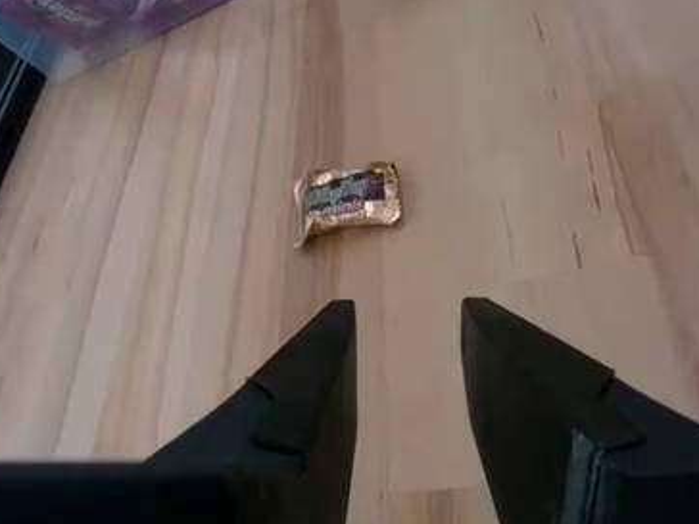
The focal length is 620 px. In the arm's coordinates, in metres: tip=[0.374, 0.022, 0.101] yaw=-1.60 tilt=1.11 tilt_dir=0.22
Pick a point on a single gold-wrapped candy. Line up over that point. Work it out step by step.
Single gold-wrapped candy: at (350, 196)
Spot straight below the gripper: (532, 490)
Error right in the picture ≈ -0.048 m
Error up in the picture ≈ 0.119 m
Picture right, in the arm's axes = (cos(yaw), sin(yaw)) = (cos(-1.60), sin(-1.60)) = (-0.029, -1.000)
Picture up, in the arm's axes = (-sin(yaw), cos(yaw)) = (1.000, -0.029)
Move = error right × picture right + error up × picture up = -0.048 × (-0.029, -1.000) + 0.119 × (1.000, -0.029) = (0.120, 0.045) m
Goal = tip + move = (0.374, 0.022) + (0.120, 0.045) = (0.494, 0.067) m
Length of the move = √(0.120² + 0.045²) = 0.128 m
Lined up before moving (within 0.02 m)? 0.128 ≥ 0.02, so no
